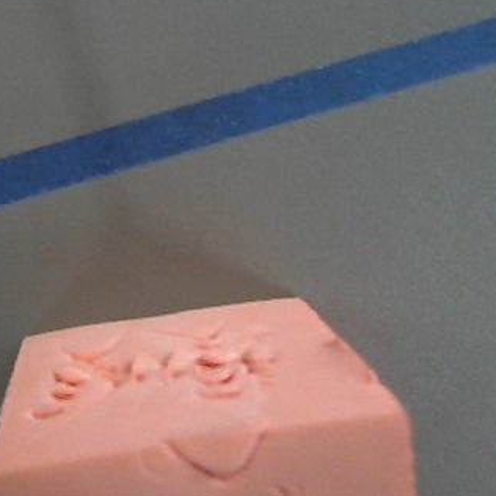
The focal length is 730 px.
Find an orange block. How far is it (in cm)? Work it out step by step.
Position in the image: (226, 416)
Endpoints: (0, 414), (405, 414)
Span in the image = 405 - 0 = 405 px
Real span ≈ 6.3 cm
Depth = focal length * real span / span in the image = 730 * 6.3 / 405 = 11.4 cm
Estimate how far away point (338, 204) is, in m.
0.161
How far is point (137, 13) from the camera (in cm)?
15.4
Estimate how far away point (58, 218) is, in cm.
15.6
